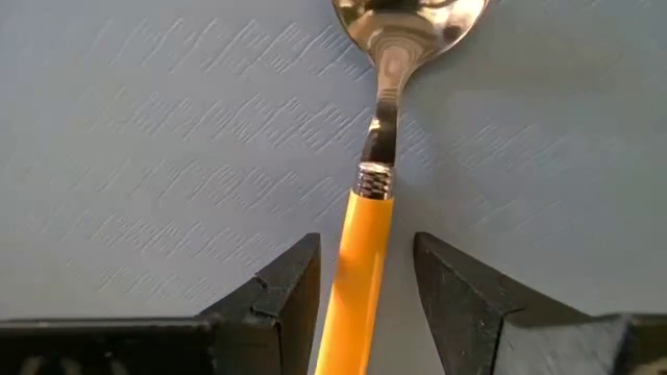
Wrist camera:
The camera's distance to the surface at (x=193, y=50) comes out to 10.4 cm.
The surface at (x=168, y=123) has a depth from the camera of 11.3 cm.
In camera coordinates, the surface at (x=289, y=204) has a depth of 11.6 cm.
